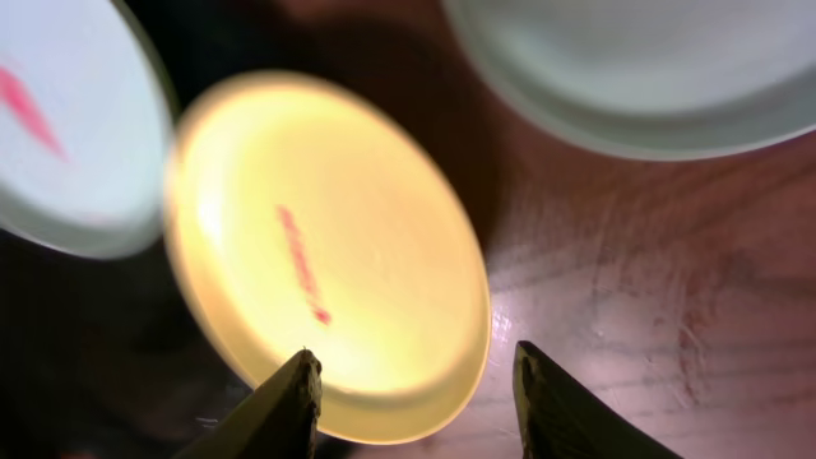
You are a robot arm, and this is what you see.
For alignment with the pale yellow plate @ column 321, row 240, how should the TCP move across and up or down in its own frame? left by 4.3 cm and down by 2.3 cm
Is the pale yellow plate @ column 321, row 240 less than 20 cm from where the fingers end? yes
